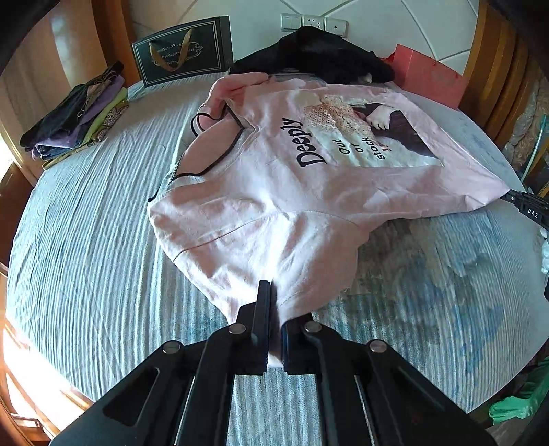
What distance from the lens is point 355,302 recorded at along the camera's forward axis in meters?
0.175

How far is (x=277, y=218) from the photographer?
0.596ft

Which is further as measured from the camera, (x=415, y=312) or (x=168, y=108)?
(x=168, y=108)

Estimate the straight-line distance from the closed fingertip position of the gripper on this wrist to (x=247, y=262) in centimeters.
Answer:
4.0

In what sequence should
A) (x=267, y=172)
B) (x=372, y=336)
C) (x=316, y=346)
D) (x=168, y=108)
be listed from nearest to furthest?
(x=316, y=346) → (x=372, y=336) → (x=267, y=172) → (x=168, y=108)

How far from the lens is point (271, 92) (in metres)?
0.332

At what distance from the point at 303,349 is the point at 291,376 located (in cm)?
10.2

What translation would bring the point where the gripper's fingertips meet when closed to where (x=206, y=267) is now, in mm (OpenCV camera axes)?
(-54, -7, 39)

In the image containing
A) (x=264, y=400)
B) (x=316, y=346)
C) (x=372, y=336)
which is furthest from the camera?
(x=372, y=336)

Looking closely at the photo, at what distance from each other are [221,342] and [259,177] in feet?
0.603

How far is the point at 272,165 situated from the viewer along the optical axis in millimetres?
232

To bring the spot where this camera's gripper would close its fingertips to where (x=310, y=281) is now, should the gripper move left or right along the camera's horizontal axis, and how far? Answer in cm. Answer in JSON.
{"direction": "right", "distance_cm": 2.2}

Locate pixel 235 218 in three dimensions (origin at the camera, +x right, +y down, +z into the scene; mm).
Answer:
(-34, -14, 194)

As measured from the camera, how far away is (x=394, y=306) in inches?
6.71

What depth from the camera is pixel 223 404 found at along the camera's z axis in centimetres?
4.4

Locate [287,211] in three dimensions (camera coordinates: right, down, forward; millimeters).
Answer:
(13, -20, 191)

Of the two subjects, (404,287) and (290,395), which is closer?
(290,395)

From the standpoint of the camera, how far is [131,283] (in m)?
0.183

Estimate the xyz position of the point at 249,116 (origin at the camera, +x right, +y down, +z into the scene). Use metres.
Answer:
(-0.035, -0.179, 0.288)

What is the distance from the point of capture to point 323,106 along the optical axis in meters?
0.320

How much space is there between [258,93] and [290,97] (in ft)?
0.190

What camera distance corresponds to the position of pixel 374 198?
0.212 m

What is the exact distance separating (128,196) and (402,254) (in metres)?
0.349

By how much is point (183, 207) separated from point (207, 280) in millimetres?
84

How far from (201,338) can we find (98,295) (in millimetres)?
140

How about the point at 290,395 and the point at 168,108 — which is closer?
the point at 290,395

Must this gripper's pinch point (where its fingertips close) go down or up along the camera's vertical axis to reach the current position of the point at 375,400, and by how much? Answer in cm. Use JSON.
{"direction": "down", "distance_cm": 1.9}
